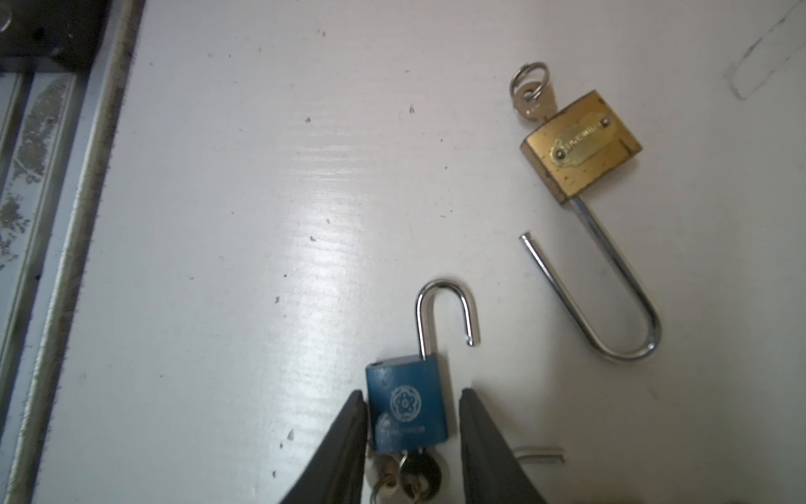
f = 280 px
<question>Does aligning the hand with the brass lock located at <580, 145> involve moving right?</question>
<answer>yes</answer>
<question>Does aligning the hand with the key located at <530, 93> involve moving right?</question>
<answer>yes</answer>
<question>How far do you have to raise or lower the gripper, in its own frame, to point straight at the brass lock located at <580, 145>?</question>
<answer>7.2 cm up</answer>
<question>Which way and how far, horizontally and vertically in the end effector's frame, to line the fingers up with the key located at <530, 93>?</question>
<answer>4.6 cm right, 8.7 cm up</answer>
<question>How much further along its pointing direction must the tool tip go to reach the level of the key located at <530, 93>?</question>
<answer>about 5.9 cm</answer>
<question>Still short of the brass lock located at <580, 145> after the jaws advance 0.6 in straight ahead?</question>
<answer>yes</answer>
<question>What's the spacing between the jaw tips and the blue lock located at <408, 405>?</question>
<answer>about 0.5 cm</answer>
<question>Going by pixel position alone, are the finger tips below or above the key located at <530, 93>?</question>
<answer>below</answer>
